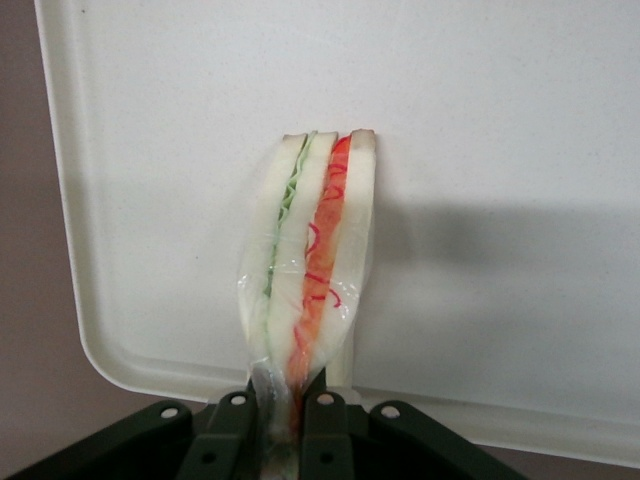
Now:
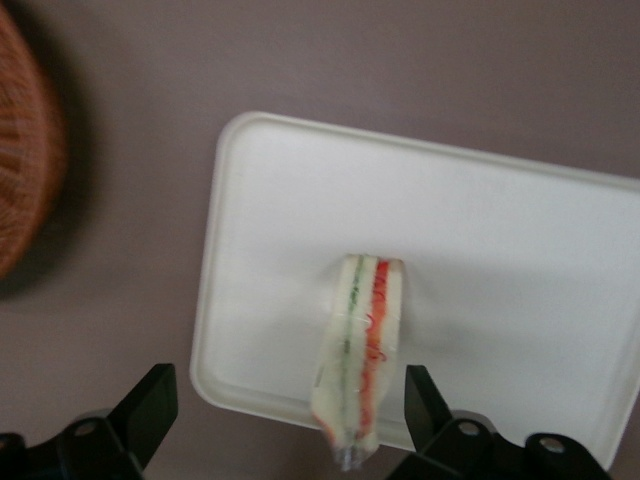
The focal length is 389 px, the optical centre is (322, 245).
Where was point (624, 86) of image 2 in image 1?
out of view
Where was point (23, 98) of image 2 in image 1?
out of view
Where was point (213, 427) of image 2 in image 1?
hidden
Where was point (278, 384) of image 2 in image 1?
[212, 351]
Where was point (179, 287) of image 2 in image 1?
[44, 221]
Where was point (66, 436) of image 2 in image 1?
on the gripper
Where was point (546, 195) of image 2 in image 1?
out of view
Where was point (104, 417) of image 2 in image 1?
on the gripper
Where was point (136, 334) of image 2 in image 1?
[6, 299]
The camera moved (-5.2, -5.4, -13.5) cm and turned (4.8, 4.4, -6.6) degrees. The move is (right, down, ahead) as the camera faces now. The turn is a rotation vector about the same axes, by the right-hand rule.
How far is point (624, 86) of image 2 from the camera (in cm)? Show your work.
In image 1: out of view, so can't triangulate
Depth by eye ≈ 28.9 cm
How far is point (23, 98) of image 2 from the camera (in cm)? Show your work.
In image 1: out of view, so can't triangulate
Depth by eye ≈ 32.3 cm
